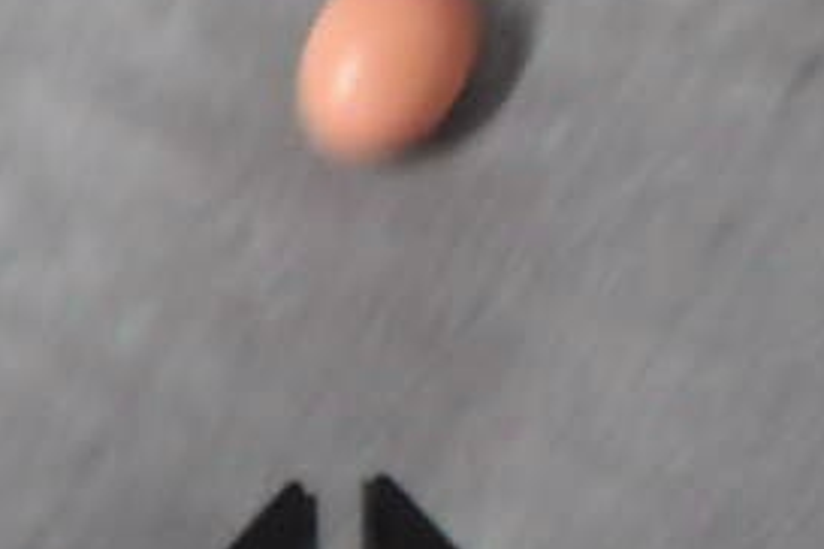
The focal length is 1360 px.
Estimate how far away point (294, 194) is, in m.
0.383
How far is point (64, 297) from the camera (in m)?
0.395
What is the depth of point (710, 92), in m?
0.348
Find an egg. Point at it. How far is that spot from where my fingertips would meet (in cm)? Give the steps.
Where the fingertips would meet: at (343, 521), depth ≈ 12.3 cm
Egg: at (390, 40), depth ≈ 35.0 cm
Ahead = object depth - fingertip depth = 35.0 - 12.3 = 22.7 cm
Right of the fingertips ≈ 1.4 cm
Down from the fingertips ≈ -6.9 cm
Distance = √(ahead² + right² + down²) = √(22.7² + 1.4² + (-6.9)²) = 23.8 cm
